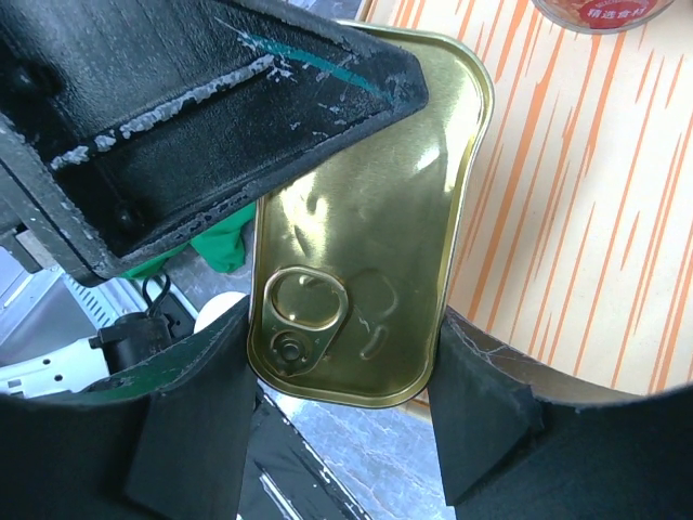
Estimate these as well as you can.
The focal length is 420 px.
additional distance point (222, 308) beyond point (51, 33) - 10.4 centimeters
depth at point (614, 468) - 4.7 centimeters
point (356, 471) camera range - 45.6 centimeters
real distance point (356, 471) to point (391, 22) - 43.0 centimeters
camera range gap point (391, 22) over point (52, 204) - 10.5 centimeters
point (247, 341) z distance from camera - 12.1 centimeters
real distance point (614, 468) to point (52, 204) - 9.6 centimeters
